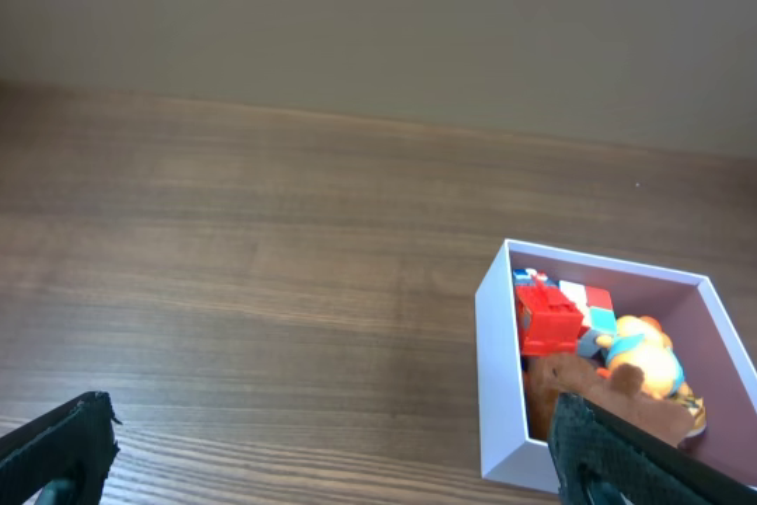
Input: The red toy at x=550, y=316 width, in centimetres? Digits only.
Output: 4.9
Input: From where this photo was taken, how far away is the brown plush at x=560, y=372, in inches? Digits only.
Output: 14.3
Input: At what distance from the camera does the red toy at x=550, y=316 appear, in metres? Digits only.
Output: 0.374
